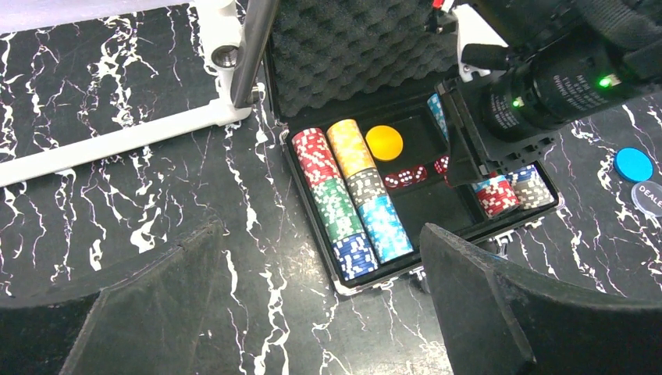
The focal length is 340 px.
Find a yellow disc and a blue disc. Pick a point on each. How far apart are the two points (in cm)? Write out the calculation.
Yellow disc: pixel (382, 137), depth ≈ 43.7 cm
Blue disc: pixel (633, 164), depth ≈ 46.1 cm
Difference in the image plane ≈ 35.4 cm
Depth difference = 46.1 − 43.7 = 2.4 cm
Total distance = √(difference in the image plane² + depth difference²) = √(35.4² + 2.4²) = 35.5 cm
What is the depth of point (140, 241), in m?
0.39
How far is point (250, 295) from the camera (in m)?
0.38
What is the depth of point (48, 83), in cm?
44.4
